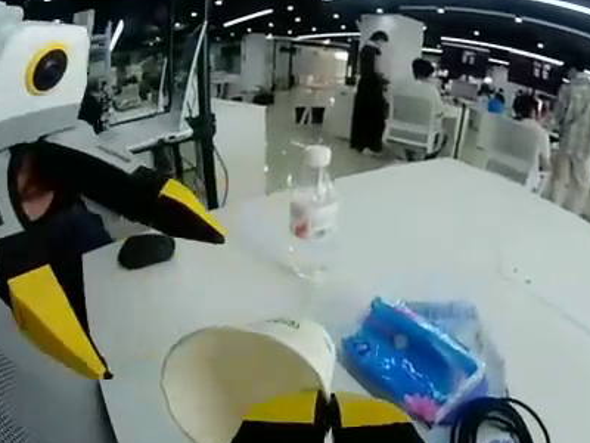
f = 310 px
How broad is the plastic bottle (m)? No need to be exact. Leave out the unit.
0.06
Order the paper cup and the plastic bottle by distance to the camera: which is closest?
paper cup
